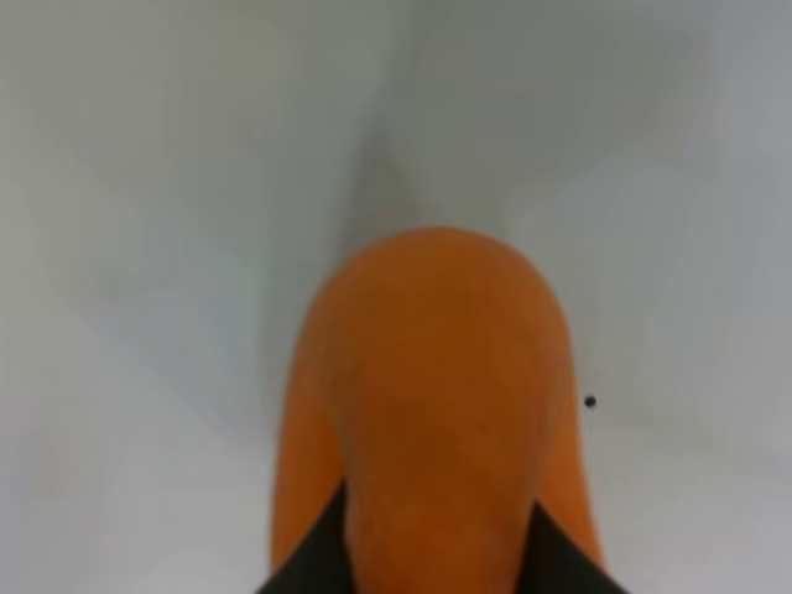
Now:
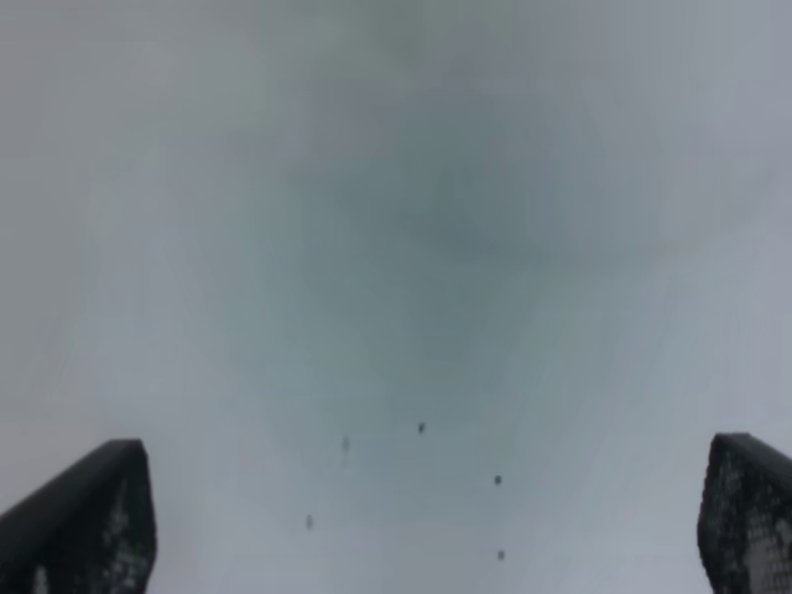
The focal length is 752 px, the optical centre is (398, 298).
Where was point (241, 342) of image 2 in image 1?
[183, 96]
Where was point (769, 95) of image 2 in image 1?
out of view
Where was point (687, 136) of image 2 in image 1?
out of view
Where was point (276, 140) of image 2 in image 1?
out of view
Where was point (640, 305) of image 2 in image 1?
out of view
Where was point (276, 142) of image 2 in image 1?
out of view
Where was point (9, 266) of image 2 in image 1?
out of view
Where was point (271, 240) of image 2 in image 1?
out of view
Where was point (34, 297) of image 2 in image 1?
out of view
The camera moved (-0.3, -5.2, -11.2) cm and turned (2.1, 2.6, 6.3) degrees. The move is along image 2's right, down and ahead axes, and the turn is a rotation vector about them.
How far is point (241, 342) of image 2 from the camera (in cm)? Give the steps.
In image 1: (183, 96)
Lens distortion: small
Corrected for the turn = (183, 96) rotated by (-2.1, -2.6, -6.3) degrees = (128, 149)
Parallax in y = 149 - 342 = -193 px
Pixels from centre = 149 - 298 = -149 px
Depth = (focal length * move down - pixels from centre * move ahead) / parallax = (752 * (-5.2) - (-149) * (-11.2)) / (-193) = (-3910.4 - 1668.8) / (-193) = -5579.2 / (-193) = 28.9 cm
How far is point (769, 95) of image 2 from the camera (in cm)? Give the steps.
In image 1: out of view, so can't triangulate
Depth: about 28.5 cm
